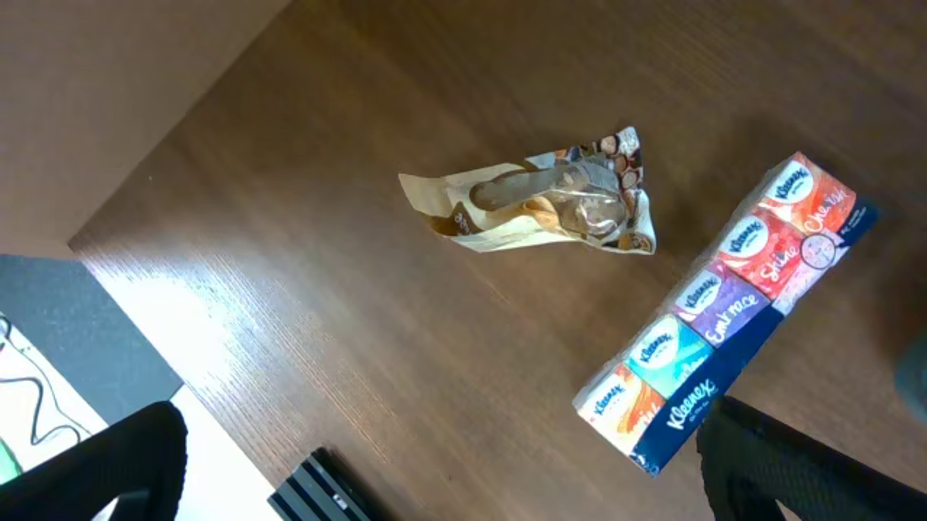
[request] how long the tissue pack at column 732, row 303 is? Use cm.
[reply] ~26.3 cm
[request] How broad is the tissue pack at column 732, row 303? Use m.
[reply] ~0.070 m
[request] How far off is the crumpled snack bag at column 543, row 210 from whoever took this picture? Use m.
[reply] ~0.386 m
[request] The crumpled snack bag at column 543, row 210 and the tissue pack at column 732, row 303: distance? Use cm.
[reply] ~15.9 cm
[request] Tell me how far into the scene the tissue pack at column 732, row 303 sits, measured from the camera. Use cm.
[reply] ~35.2 cm
